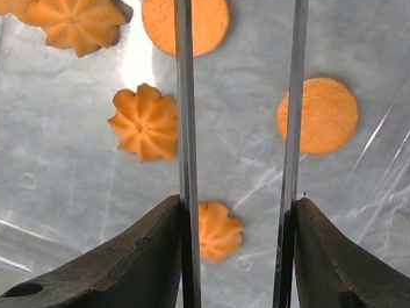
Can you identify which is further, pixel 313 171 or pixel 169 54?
pixel 313 171

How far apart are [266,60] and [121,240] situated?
154 mm

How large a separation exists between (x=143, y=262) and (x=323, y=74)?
16.7cm

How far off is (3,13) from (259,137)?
0.143 meters

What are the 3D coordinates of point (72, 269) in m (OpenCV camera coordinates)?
(-0.025, 0.022, 0.091)

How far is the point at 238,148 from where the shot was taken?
25.9 centimetres

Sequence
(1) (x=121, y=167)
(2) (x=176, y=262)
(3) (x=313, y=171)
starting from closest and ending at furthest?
1. (2) (x=176, y=262)
2. (3) (x=313, y=171)
3. (1) (x=121, y=167)

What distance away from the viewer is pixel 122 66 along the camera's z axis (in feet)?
0.823

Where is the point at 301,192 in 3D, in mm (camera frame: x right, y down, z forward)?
(56, 22, 263)

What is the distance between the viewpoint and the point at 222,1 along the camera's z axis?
0.219 meters

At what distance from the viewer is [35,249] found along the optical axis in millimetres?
314

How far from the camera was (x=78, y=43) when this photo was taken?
0.769 ft

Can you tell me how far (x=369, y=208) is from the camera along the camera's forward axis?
10.24 inches

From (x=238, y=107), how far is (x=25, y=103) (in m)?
0.122

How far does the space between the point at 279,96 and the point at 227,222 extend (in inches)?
3.18

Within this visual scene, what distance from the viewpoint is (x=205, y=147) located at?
0.262 meters

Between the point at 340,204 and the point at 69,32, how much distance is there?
0.174m

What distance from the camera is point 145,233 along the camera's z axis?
111 millimetres

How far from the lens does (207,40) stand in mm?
228

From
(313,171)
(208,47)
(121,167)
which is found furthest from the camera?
(121,167)

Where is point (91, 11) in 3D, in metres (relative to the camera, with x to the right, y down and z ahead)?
(-0.054, -0.068, 0.224)

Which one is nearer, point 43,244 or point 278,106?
point 278,106

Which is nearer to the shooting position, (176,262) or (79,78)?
(176,262)
